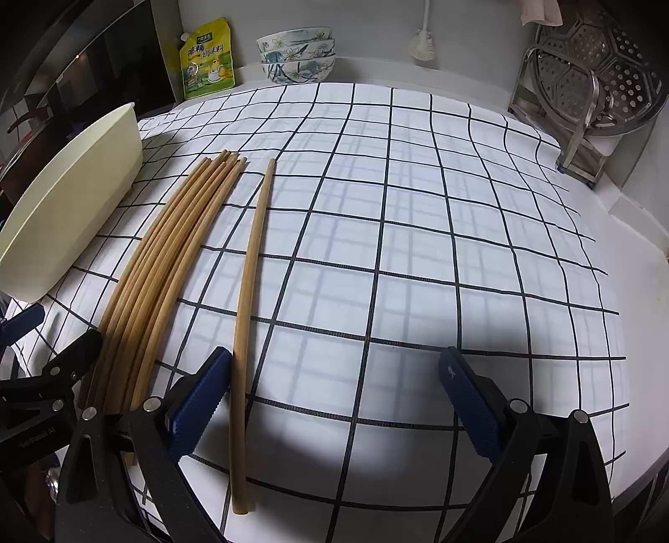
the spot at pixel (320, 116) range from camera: 25 cm
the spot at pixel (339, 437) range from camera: 10 cm
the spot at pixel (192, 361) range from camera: 11 cm
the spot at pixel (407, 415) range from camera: 10 cm
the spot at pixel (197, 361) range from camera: 11 cm
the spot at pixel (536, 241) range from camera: 15 cm
